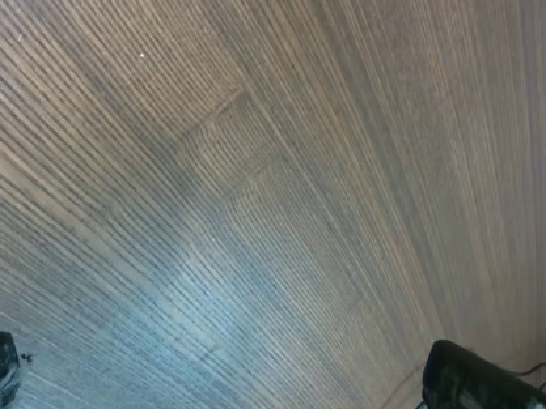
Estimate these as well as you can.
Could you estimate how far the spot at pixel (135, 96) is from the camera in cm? I'd estimate 15.6 cm.
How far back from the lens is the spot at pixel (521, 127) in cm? Looks like 33.3 cm.
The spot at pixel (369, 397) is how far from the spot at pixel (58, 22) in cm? 33.3 cm or so.
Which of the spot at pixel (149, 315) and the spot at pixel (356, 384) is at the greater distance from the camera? The spot at pixel (356, 384) is deeper.
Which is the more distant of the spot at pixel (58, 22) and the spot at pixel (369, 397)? The farther one is the spot at pixel (369, 397).
